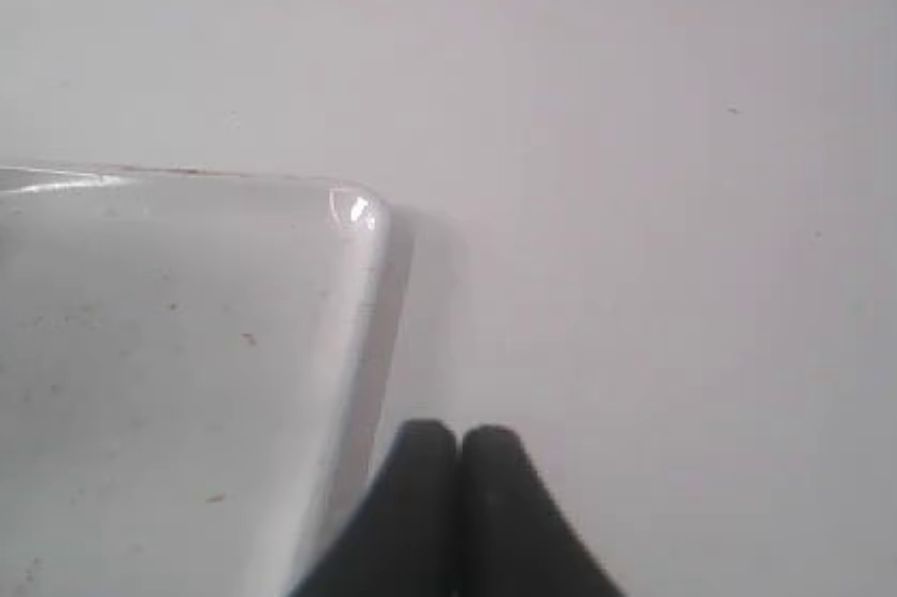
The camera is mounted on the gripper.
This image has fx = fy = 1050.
[request] For someone facing the lens head-on, which arm, right or left, could reach the shallow white tray seen at (65, 399) without crossing their body?
[reply] right
[request] Going by the picture, should the shallow white tray seen at (65, 399) be shifted right or left to make it less off-centre?
[reply] right
